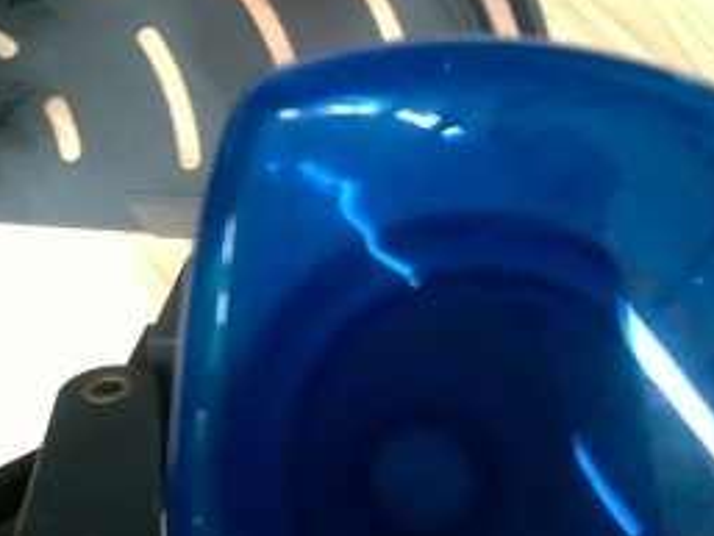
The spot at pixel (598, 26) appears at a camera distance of 230 mm.
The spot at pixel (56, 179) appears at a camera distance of 193 mm.
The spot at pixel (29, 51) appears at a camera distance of 199 mm.
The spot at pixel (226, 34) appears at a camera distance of 209 mm.
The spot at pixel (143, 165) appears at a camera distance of 197 mm.
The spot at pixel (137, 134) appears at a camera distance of 199 mm.
